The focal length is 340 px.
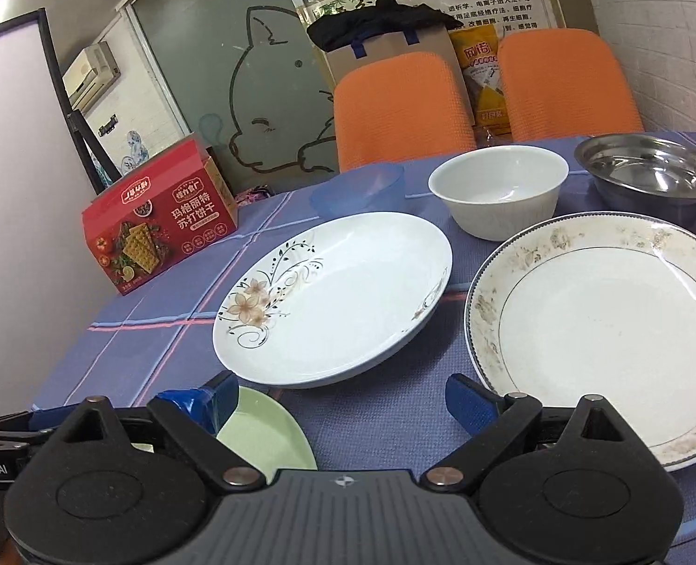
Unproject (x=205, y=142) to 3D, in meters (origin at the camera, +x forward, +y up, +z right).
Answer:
(1.585, 0.723, -0.732)

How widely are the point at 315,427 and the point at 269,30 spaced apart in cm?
153.1

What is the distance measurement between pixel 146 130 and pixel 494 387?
2117 millimetres

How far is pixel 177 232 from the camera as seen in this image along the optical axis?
467 mm

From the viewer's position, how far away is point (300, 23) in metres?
1.11

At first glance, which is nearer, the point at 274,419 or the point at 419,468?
the point at 419,468

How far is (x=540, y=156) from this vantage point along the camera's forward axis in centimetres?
25.2

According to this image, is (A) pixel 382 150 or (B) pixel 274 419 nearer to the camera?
(B) pixel 274 419

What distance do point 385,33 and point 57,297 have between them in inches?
45.24

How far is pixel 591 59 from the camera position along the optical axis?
0.57 m

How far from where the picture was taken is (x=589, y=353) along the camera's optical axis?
14.9 cm

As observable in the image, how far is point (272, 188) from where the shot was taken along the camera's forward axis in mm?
1666

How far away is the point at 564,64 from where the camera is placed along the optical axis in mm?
607

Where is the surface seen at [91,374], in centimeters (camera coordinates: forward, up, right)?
(32.6, -11.0, -31.1)

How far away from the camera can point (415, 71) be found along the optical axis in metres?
0.73

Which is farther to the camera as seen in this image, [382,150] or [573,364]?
[382,150]

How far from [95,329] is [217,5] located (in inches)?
57.98

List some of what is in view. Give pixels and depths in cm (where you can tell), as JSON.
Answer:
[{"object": "white bowl", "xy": [498, 189], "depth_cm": 28.9}, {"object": "blue bowl", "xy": [358, 189]}, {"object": "gold-rimmed plate", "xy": [608, 327], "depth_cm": 15.4}, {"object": "flowered white plate", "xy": [342, 299], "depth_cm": 26.6}, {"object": "steel bowl", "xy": [647, 168]}]
